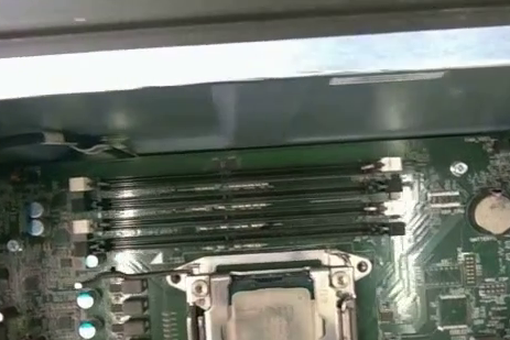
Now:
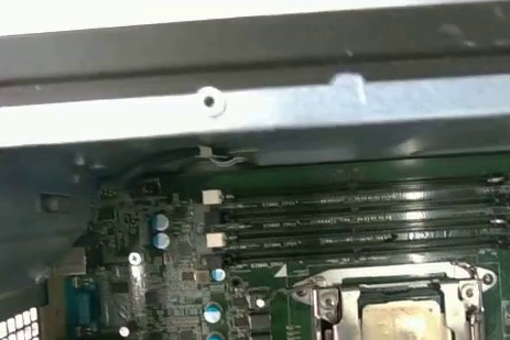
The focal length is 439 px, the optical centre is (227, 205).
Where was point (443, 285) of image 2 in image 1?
[313, 272]
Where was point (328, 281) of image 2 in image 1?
[203, 268]
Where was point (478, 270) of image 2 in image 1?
[352, 257]
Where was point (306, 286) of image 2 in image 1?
[181, 273]
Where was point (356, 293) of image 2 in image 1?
[226, 280]
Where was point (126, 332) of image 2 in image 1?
[0, 318]
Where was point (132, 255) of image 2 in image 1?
[11, 243]
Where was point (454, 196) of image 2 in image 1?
[328, 183]
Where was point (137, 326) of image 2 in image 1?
[17, 312]
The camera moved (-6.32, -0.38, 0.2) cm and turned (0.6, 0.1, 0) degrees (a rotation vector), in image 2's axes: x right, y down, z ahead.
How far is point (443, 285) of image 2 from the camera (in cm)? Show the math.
In image 1: (313, 272)
Lens distortion: small
Corrected for the turn = (313, 272) rotated by (-0.6, -0.1, 0) degrees = (312, 277)
Shift in x = 312 − 443 = -131 px
Pixels from centre = 312 − 227 = 85 px
Depth = (focal length × move right − pixels from centre × move ahead) / shift = (439 × (-6.32) − 85 × 0.2) / (-131) = (-2774.48 − 17) / (-131) = -2791.48 / (-131) = 21.3 cm
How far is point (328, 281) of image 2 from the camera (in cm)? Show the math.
In image 1: (203, 268)
Lens distortion: small
Corrected for the turn = (203, 268) rotated by (-0.6, -0.1, 0) degrees = (202, 273)
Shift in x = 202 − 328 = -126 px
Pixels from centre = 202 − 227 = -25 px
Depth = (focal length × move right − pixels from centre × move ahead) / shift = (439 × (-6.32) − (-25) × 0.2) / (-126) = (-2774.48 − (-5)) / (-126) = -2769.48 / (-126) = 22.0 cm
